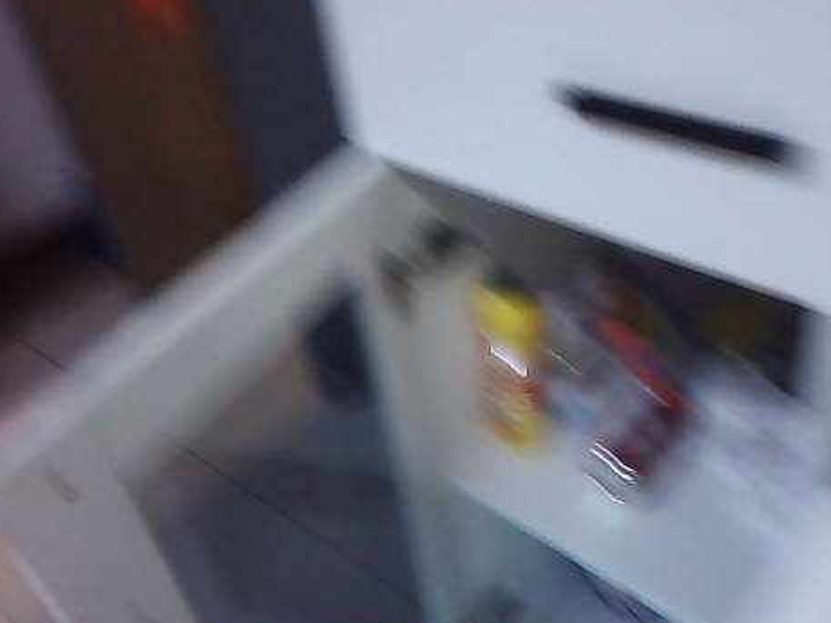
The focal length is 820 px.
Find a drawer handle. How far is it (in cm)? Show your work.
Pixel: (685, 127)
Edges: (560, 97), (796, 155)
Apparent span = √((796 - 560)² + (155 - 97)²) = 243 px
Physical span ≈ 14.8 cm
Depth = focal length × physical span / apparent span = 820 × 14.8 / 243 = 49.9 cm
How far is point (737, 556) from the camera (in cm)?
82.5
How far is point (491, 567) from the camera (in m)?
1.09
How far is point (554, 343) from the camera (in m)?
0.94
